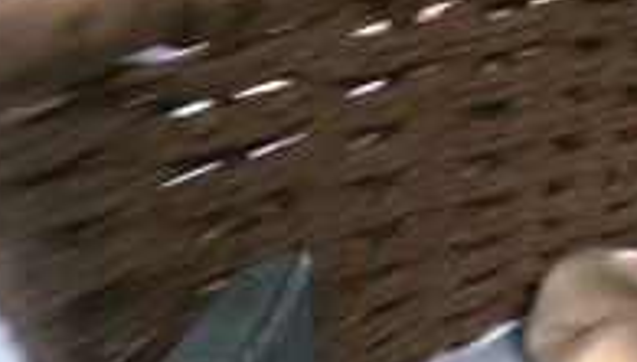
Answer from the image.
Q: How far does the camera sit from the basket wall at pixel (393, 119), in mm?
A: It's roughly 125 mm from the lens.
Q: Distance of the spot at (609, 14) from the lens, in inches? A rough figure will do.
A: Roughly 6 in from the viewpoint.
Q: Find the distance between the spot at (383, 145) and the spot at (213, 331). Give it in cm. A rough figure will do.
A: It comes to 6 cm.
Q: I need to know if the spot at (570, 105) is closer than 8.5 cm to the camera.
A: no
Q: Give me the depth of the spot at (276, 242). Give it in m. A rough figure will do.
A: Somewhere near 0.11 m.
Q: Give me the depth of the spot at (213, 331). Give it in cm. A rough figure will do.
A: About 8 cm.
